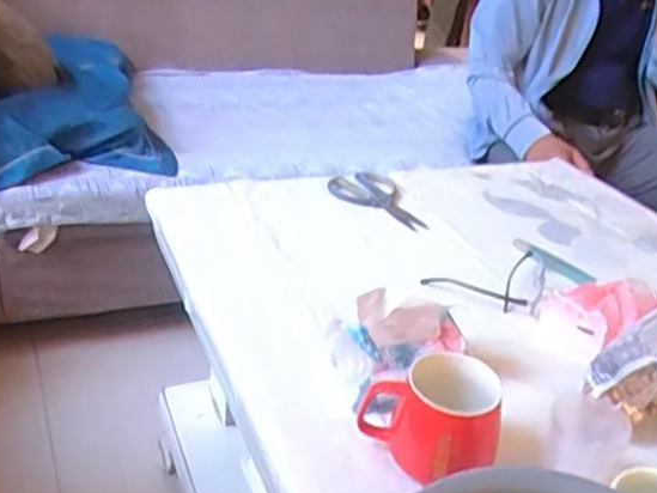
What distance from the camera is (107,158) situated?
1.37 meters

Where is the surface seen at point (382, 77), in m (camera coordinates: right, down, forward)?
(0.159, -0.499, 2.106)

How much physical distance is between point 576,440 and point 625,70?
128.3 centimetres

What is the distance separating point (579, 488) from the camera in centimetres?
46.8

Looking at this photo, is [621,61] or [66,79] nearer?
[66,79]

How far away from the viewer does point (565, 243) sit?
104.9 cm

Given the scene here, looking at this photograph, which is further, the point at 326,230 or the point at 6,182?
the point at 6,182

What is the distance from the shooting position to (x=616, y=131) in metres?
1.69

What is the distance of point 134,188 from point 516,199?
720 millimetres

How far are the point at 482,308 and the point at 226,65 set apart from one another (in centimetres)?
141.1

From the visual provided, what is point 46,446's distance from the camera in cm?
136.0

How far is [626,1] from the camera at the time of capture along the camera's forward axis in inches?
58.56

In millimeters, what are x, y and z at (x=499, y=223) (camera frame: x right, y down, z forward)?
(258, -35, 1071)

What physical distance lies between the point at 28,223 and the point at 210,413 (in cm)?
48.9

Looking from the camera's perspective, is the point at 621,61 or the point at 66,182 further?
the point at 621,61

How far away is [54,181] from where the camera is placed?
4.263 feet

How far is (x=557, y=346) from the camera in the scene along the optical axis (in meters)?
0.77

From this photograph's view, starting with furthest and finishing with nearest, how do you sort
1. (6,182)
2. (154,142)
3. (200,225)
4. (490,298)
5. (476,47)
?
(476,47) → (154,142) → (6,182) → (200,225) → (490,298)

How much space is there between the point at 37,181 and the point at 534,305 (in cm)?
90.5

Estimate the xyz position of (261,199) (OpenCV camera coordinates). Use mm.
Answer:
(-103, -72, 1097)

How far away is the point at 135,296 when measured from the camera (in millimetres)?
1509

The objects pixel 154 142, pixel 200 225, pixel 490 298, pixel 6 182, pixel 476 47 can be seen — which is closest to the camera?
pixel 490 298

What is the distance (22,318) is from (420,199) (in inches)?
33.48
